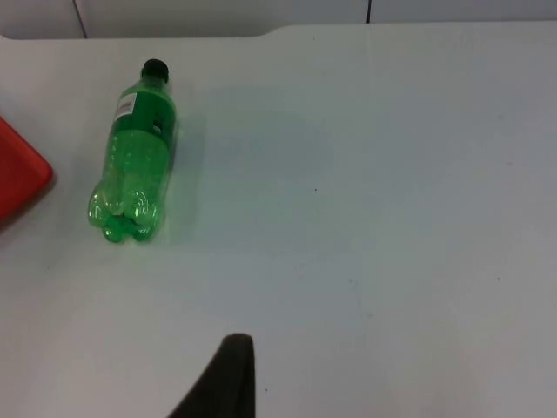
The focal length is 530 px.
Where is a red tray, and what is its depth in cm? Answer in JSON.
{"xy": [26, 173], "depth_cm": 55.0}
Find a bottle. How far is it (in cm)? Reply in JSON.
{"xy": [126, 200], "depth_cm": 46.8}
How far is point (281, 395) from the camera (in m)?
0.397
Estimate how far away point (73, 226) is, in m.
0.510
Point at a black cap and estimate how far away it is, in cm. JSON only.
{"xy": [155, 69], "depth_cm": 59.8}
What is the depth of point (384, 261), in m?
0.470
